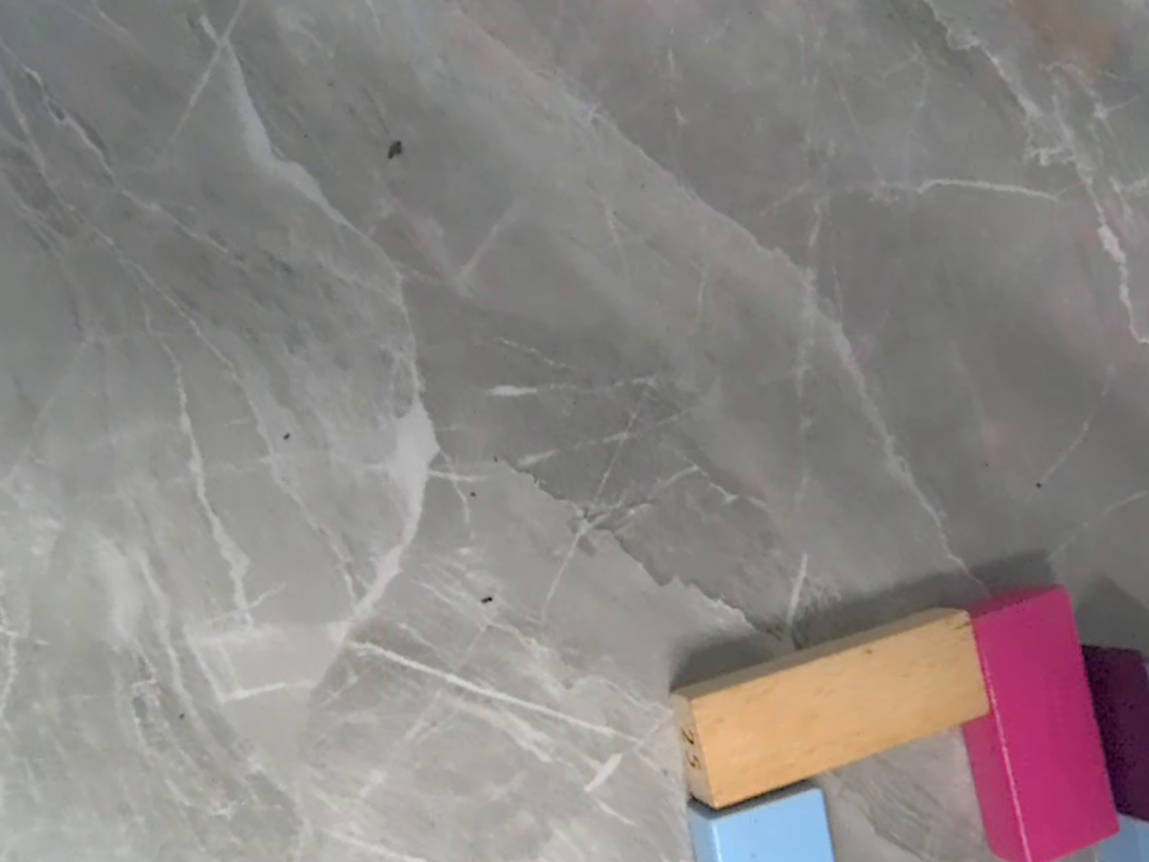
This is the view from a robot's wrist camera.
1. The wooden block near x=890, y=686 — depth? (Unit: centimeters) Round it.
Along the camera's viewing axis, the wooden block near x=890, y=686 is 22 cm out.
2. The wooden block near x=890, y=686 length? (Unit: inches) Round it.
Based on the photo, the length of the wooden block near x=890, y=686 is estimated at 3 in.
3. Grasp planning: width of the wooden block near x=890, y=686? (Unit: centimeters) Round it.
The breadth of the wooden block near x=890, y=686 is about 3 cm.
